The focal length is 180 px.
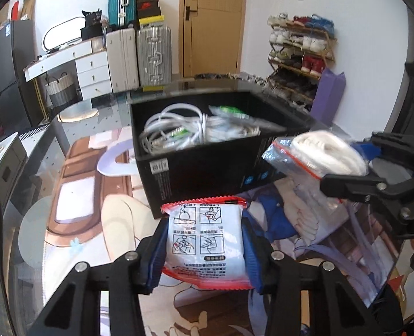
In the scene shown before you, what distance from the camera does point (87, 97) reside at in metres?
1.442

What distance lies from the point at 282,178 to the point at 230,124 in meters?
0.097

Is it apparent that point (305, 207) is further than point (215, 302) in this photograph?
Yes

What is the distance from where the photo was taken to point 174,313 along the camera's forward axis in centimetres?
9.6

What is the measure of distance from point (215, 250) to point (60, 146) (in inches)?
16.15

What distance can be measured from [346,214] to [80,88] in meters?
2.085

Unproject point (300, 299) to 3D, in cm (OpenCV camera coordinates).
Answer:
(3.5, 4.8, 4.5)

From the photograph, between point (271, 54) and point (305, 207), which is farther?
point (271, 54)

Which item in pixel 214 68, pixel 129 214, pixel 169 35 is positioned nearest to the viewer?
pixel 129 214

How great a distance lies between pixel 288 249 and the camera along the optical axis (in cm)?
14.0

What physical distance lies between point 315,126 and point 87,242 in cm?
47.3

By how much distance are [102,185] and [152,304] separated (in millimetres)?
147

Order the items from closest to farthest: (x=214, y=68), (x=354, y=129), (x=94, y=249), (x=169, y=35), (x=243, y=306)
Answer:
(x=243, y=306) < (x=94, y=249) < (x=354, y=129) < (x=169, y=35) < (x=214, y=68)

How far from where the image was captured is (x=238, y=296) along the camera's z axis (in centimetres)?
10.9

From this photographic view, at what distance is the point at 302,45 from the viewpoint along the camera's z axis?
105.8 centimetres

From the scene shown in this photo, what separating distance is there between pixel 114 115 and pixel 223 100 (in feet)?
0.830

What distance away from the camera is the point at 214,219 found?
10.8 centimetres

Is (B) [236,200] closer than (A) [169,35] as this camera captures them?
Yes

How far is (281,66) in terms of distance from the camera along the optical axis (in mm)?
1434

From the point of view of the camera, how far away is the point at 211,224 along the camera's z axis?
10.6 cm

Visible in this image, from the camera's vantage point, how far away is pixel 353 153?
125 millimetres

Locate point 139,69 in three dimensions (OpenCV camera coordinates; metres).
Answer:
(-0.694, -1.025, 1.526)

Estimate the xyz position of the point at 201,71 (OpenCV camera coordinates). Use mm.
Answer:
(-82, -1363, 2231)
